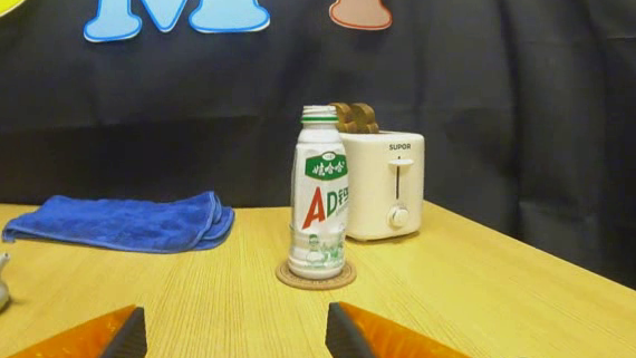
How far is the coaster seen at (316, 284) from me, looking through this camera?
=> 366 mm.
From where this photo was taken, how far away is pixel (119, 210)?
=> It's about 504 mm away.
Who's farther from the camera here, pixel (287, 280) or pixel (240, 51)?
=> Pixel (240, 51), I'd say.
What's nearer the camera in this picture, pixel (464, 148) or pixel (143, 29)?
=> Closer: pixel (143, 29)
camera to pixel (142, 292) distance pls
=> Approximately 315 mm.
